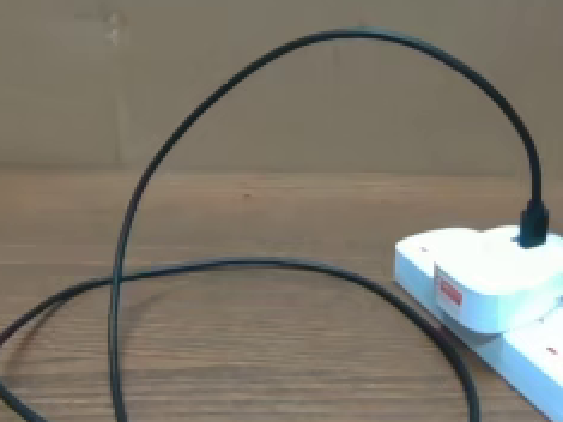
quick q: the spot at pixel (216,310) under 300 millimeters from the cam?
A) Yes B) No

B

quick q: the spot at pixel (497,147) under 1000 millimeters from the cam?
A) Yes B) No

A

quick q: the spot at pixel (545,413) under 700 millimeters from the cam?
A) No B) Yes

B

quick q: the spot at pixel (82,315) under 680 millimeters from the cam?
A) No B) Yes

B

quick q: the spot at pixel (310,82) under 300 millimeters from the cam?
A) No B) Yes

A

